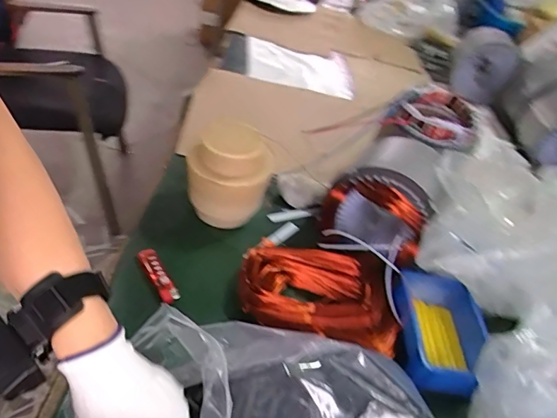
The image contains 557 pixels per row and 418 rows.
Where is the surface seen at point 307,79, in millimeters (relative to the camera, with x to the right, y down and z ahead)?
(73, -348, 1266)

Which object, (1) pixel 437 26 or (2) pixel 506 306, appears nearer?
(2) pixel 506 306

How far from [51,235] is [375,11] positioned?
166.3 cm

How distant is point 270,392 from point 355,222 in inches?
12.21

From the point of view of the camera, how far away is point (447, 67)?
4.998 feet

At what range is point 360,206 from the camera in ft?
2.074

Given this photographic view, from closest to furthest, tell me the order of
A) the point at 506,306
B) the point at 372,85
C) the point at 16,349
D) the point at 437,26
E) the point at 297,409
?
the point at 16,349 < the point at 297,409 < the point at 506,306 < the point at 372,85 < the point at 437,26

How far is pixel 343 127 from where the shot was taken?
2.868ft

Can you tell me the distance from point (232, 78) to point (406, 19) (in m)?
0.876

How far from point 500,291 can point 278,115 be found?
22.15 inches

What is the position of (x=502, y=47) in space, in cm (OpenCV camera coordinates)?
(62.8, -45.3, 136.1)

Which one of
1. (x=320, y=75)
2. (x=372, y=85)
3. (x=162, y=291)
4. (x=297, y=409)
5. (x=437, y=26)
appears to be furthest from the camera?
(x=437, y=26)

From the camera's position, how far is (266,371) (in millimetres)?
412

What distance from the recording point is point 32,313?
0.311 metres

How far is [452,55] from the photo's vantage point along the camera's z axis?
1.541m

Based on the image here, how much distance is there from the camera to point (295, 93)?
1.072 metres

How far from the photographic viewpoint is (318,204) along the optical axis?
736 millimetres

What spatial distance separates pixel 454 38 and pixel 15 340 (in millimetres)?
1648

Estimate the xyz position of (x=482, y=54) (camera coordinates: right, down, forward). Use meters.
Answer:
(0.608, -0.460, 1.440)

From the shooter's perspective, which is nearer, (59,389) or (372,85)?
(59,389)

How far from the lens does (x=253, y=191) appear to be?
63.6 centimetres

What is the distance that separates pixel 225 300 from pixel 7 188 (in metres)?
0.314

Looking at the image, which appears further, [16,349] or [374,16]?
[374,16]
